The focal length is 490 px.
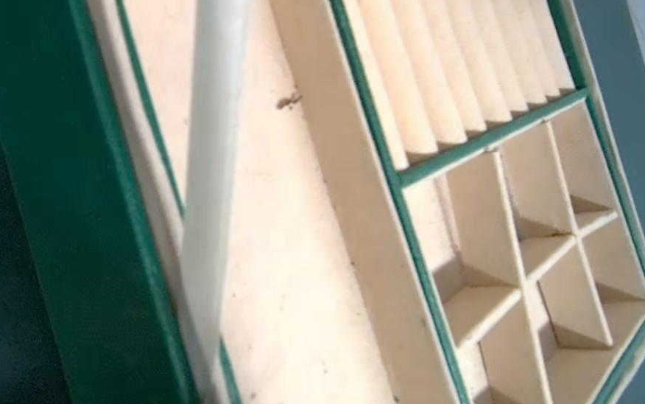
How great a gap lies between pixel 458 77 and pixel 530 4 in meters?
0.071

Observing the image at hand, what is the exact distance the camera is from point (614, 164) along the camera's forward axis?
245mm

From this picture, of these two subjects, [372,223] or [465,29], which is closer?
[372,223]

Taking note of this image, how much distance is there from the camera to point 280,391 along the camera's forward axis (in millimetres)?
122

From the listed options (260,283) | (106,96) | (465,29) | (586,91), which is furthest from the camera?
(586,91)

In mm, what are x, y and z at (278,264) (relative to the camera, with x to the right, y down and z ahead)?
(-12, 14, 126)

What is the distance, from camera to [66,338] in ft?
0.351

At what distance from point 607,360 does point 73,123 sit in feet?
0.676

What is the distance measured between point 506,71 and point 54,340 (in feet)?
0.557

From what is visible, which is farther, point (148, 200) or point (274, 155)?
point (274, 155)

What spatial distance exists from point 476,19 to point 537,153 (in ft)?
0.170

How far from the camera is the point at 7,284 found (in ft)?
0.351

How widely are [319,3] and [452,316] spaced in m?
0.096

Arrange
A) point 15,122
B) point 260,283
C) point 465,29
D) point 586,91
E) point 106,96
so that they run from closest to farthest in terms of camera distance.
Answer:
point 106,96 < point 15,122 < point 260,283 < point 465,29 < point 586,91

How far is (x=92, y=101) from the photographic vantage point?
77 mm

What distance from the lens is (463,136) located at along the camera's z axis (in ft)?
0.556

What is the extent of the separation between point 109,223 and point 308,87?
72mm

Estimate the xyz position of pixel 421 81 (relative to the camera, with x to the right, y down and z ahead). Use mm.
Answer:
(26, -33, 158)

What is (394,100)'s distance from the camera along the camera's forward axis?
0.150 metres

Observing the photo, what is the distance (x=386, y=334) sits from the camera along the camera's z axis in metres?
0.146

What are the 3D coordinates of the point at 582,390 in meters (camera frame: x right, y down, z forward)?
(0.080, 0.058, 0.201)

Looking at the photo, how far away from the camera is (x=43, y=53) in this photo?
0.272ft

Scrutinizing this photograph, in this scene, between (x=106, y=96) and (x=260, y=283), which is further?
(x=260, y=283)
